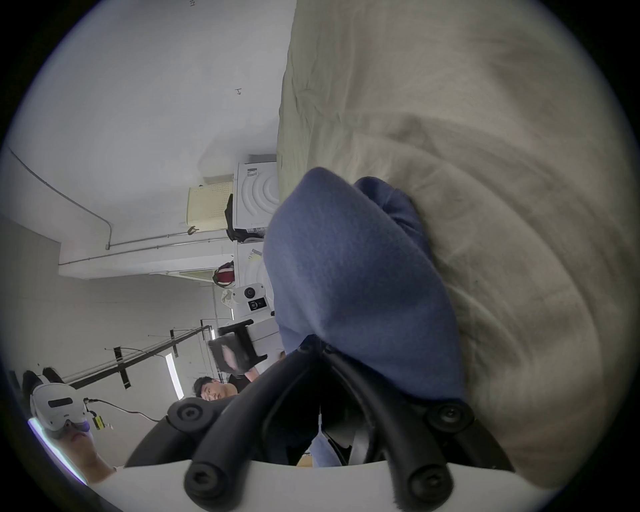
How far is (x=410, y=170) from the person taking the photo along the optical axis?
73mm

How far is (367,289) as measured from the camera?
60 millimetres

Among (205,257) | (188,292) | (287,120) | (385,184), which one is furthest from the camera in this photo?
(188,292)

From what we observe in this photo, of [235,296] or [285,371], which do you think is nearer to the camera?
[285,371]

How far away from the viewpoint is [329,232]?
0.210 ft

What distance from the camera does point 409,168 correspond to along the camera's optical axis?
74 mm

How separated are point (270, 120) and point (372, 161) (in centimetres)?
134.4

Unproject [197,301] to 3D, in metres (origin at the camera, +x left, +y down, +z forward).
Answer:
(2.540, 0.932, 3.310)

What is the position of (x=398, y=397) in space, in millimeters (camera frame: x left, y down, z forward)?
(-28, 50, 51)

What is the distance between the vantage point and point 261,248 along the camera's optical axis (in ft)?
3.914

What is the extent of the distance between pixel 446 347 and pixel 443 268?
3.1cm

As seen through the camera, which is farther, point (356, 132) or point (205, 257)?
point (205, 257)

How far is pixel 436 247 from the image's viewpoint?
6.9 cm

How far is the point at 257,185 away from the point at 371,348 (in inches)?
55.79

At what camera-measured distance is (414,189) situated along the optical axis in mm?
74

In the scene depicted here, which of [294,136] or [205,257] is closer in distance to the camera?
[294,136]

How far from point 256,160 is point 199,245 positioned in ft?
4.046

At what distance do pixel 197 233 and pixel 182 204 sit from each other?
419mm

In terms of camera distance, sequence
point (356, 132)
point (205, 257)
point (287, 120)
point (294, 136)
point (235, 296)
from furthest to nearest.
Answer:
point (205, 257) → point (287, 120) → point (294, 136) → point (235, 296) → point (356, 132)

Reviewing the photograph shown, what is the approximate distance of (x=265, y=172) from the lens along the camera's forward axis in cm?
130.9

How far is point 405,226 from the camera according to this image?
0.077 metres

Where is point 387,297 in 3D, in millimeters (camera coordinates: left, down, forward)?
(-22, 14, 60)

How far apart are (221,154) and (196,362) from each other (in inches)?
145.78
